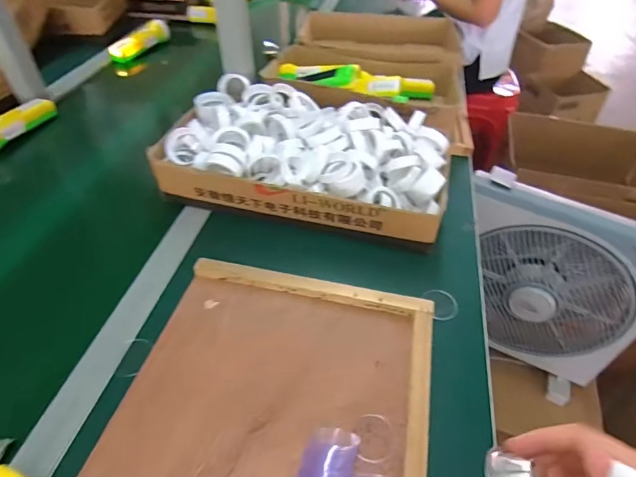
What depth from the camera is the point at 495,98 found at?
57.61 inches

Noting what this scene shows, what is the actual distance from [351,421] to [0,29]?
2.830 ft

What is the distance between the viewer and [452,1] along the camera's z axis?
119.7 centimetres

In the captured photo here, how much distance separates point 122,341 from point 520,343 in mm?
757

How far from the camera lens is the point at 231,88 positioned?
2.353 ft

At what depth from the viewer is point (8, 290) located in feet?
1.971

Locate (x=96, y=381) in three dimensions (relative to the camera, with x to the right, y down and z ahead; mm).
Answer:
(-229, 148, 435)

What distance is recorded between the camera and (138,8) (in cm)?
119.6

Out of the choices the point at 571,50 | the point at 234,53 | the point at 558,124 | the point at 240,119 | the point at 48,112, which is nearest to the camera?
the point at 240,119

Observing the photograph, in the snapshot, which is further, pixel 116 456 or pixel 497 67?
pixel 497 67

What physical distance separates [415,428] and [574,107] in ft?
6.313

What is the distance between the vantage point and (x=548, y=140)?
4.881 feet

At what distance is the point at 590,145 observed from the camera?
1399mm

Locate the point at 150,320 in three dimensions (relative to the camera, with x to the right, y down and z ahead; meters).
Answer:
(-0.195, 0.096, 0.489)

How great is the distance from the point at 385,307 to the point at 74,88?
84.1cm

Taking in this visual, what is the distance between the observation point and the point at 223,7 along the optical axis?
0.637 metres

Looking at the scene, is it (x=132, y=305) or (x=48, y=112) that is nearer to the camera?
(x=132, y=305)

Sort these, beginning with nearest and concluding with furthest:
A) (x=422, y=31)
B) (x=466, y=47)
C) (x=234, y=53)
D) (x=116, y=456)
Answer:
(x=116, y=456)
(x=234, y=53)
(x=422, y=31)
(x=466, y=47)

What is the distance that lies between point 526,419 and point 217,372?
734 millimetres

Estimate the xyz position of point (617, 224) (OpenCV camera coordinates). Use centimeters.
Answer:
(47.4, -2.3, 64.0)

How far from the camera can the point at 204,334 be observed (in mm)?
475

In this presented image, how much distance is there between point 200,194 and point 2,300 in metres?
0.311

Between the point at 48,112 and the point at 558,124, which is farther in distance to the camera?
the point at 558,124
